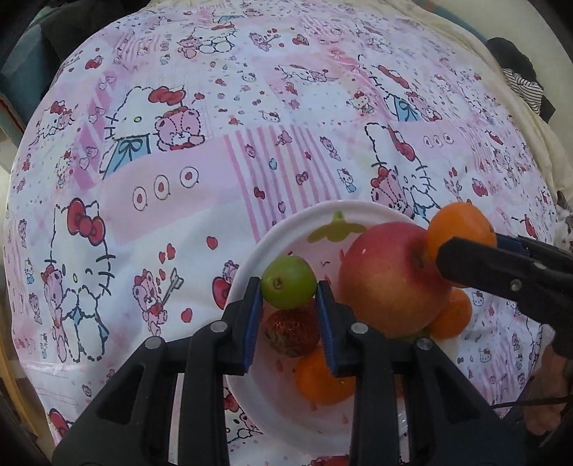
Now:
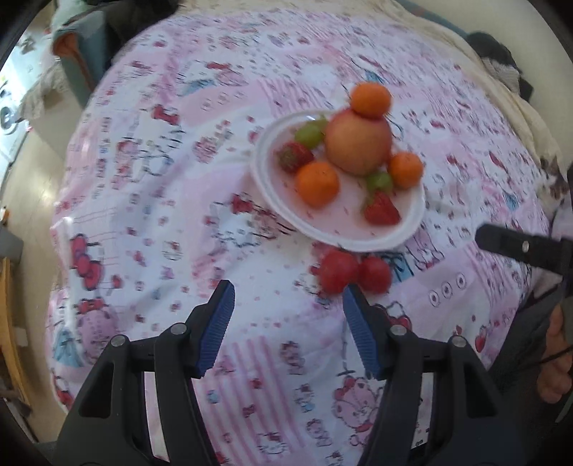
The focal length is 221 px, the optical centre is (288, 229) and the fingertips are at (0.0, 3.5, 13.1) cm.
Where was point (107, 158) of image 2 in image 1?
[37, 292]
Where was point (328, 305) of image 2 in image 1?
out of view
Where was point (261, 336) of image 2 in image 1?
out of view
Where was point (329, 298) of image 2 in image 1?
out of view
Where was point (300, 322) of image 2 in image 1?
out of view
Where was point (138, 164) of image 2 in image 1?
[70, 329]
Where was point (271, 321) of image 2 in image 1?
out of view
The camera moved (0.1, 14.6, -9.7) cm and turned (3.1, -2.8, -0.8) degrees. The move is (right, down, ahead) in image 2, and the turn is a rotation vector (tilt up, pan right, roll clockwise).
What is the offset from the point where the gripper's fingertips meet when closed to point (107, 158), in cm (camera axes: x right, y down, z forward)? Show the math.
Same point in image 1: (37, 292)
Lens distortion: too large to triangulate
Estimated depth ≈ 19.2 cm
Right of the camera ≈ -22.1 cm
Down from the camera ≈ -8.8 cm
From the fingertips = (right, down, depth) - fingertips = (-22.1, -8.8, 19.2) - (0.0, 3.5, 13.1) = (-22.1, -12.3, 6.1) cm
Would closing now pinch that exact spot? no
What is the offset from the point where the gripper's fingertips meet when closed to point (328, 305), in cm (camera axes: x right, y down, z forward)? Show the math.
Same point in image 1: out of view, so can't triangulate
Estimated depth ≈ 16.2 cm
Right of the camera ≈ 3.1 cm
Down from the camera ≈ 5.9 cm
From the fingertips = (right, down, depth) - fingertips = (3.1, 5.9, 16.2) - (0.0, 3.5, 13.1) = (3.1, 2.4, 3.1) cm
Would closing now pinch that exact spot? no
